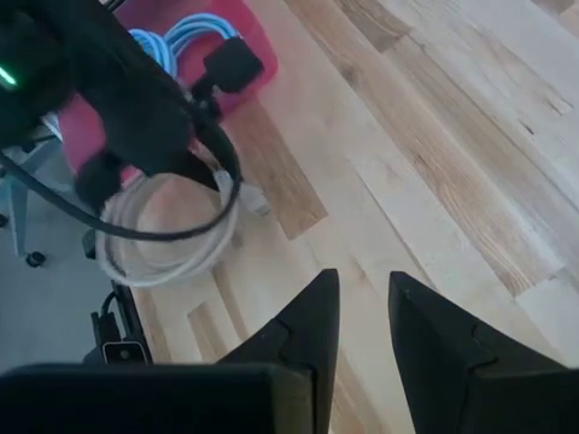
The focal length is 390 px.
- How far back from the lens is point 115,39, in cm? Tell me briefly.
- The z-distance from the camera to point 115,39 is 29.0 centimetres.
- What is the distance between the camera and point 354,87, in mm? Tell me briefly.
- Point 354,87 is at a depth of 397 millimetres.
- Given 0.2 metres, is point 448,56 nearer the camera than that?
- no
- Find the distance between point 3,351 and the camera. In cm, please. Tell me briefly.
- Measured from the camera, point 3,351 is 174.9 centimetres away.
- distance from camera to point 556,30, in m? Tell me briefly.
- Looking through the camera, point 556,30 is about 0.322 metres away.
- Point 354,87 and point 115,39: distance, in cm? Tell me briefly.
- Point 354,87 and point 115,39 are 21.8 centimetres apart.
